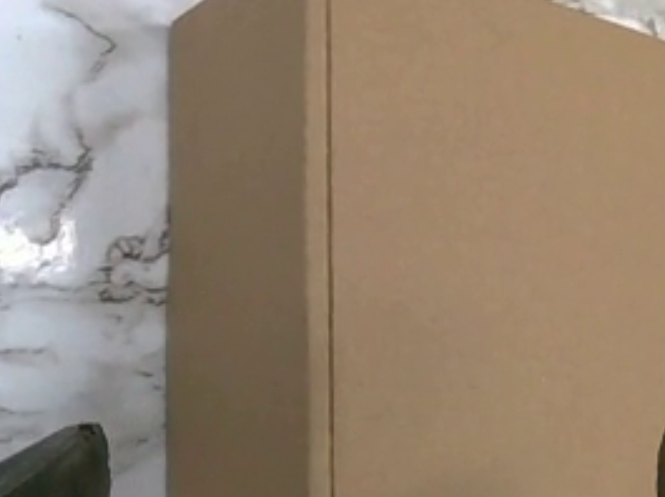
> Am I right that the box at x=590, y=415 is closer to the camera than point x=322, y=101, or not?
no
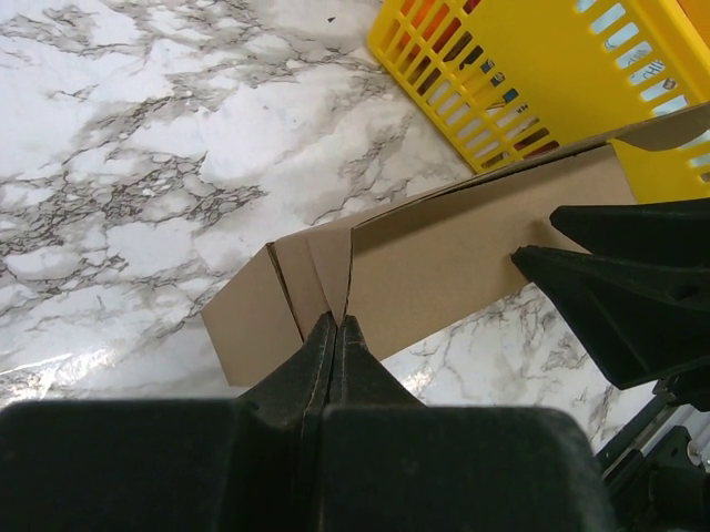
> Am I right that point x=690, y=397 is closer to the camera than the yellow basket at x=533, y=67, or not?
yes
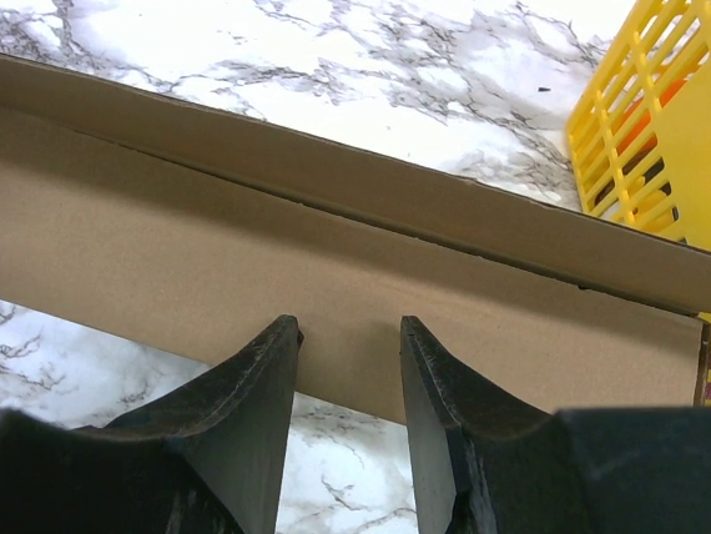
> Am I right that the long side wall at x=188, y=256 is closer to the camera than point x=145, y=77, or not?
yes
